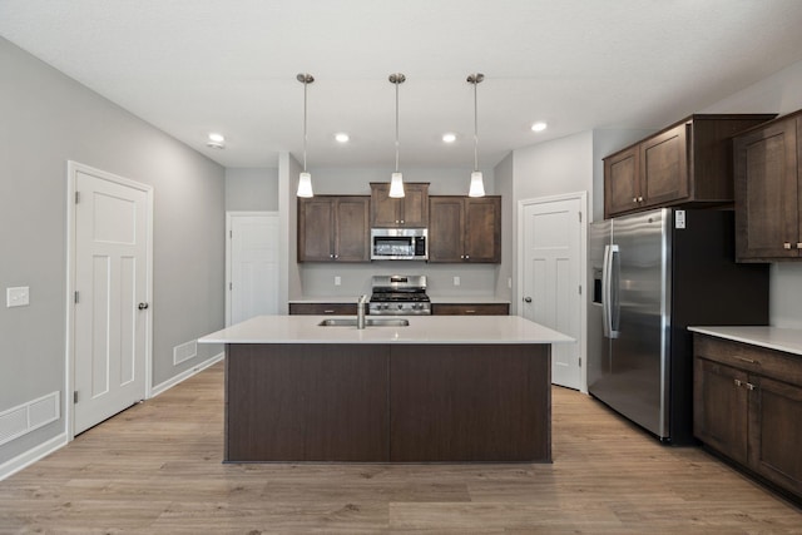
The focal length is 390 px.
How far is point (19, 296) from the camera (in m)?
2.434
